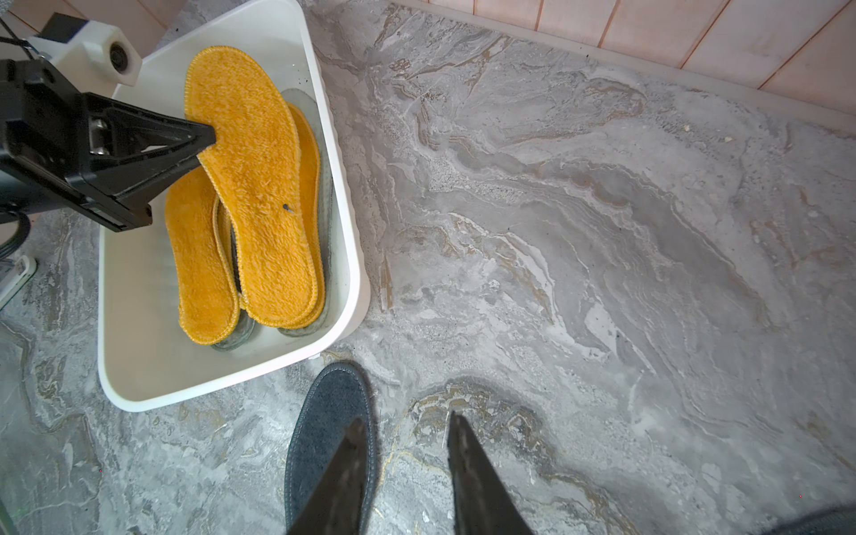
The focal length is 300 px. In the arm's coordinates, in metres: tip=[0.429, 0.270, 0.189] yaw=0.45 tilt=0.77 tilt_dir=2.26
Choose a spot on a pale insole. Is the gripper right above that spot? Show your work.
Pale insole: pixel (235, 335)
Where the gripper would land: (456, 385)
Offset right in the picture ≈ -0.214 m
Offset up in the picture ≈ 0.040 m
Picture right, in the arm's axes = (cos(yaw), sin(yaw)) = (cos(0.45), sin(0.45)) = (0.900, 0.435)
Picture up, in the arm's axes = (-sin(yaw), cos(yaw)) = (-0.435, 0.900)
Move = offset right × picture right + offset up × picture up = -0.214 × (0.900, 0.435) + 0.040 × (-0.435, 0.900) = (-0.210, -0.057) m
Goal = tip + move = (0.429, 0.270) + (-0.210, -0.057) = (0.219, 0.213) m
Distance to move = √((-0.210)² + (-0.057)²) = 0.218 m
Lined up (within 0.02 m)? 0.218 ≥ 0.02, so no
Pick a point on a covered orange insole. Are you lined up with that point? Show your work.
Covered orange insole: pixel (308, 186)
Where the gripper would land: (456, 385)
Offset right in the picture ≈ -0.129 m
Offset up in the picture ≈ 0.166 m
Picture right, in the arm's axes = (cos(yaw), sin(yaw)) = (cos(0.45), sin(0.45)) = (0.900, 0.435)
Picture up, in the arm's axes = (-sin(yaw), cos(yaw)) = (-0.435, 0.900)
Move = offset right × picture right + offset up × picture up = -0.129 × (0.900, 0.435) + 0.166 × (-0.435, 0.900) = (-0.188, 0.093) m
Goal = tip + move = (0.429, 0.270) + (-0.188, 0.093) = (0.241, 0.363) m
Distance to move = √((-0.188)² + 0.093²) = 0.210 m
Lined up (within 0.02 m)? 0.210 ≥ 0.02, so no
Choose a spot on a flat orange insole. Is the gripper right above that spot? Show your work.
Flat orange insole: pixel (199, 277)
Where the gripper would land: (456, 385)
Offset right in the picture ≈ -0.245 m
Offset up in the picture ≈ 0.091 m
Picture right, in the arm's axes = (cos(yaw), sin(yaw)) = (cos(0.45), sin(0.45)) = (0.900, 0.435)
Picture up, in the arm's axes = (-sin(yaw), cos(yaw)) = (-0.435, 0.900)
Move = offset right × picture right + offset up × picture up = -0.245 × (0.900, 0.435) + 0.091 × (-0.435, 0.900) = (-0.260, -0.025) m
Goal = tip + move = (0.429, 0.270) + (-0.260, -0.025) = (0.169, 0.245) m
Distance to move = √((-0.260)² + (-0.025)²) = 0.261 m
Lined up (within 0.02 m)? 0.261 ≥ 0.02, so no
